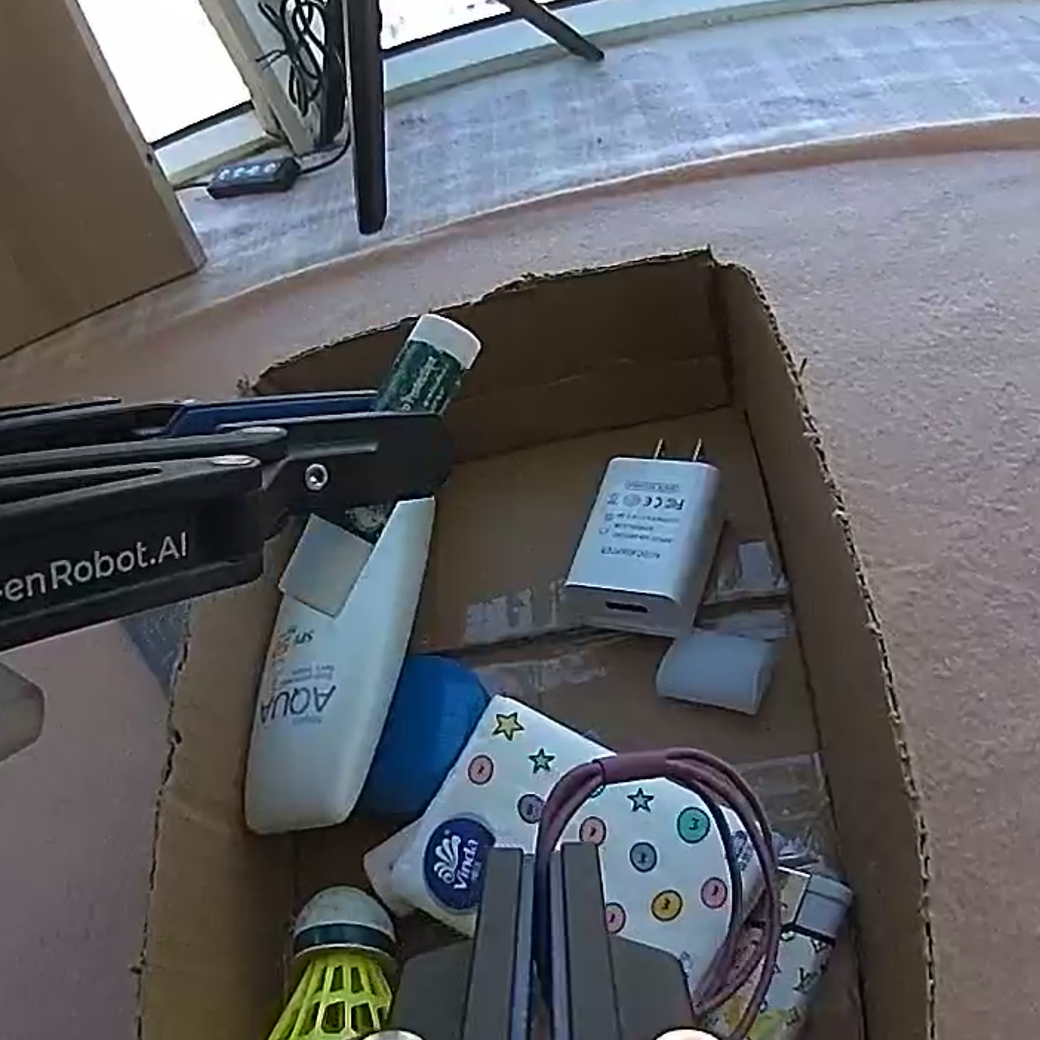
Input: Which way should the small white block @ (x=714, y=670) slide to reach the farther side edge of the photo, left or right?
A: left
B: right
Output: A
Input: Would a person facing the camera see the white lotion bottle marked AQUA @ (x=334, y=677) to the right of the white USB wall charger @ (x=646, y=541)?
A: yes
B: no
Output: A
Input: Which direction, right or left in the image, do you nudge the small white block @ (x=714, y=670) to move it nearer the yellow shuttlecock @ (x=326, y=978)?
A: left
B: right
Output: A
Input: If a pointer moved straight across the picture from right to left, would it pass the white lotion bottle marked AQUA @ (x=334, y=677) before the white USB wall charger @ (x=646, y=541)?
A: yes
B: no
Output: B
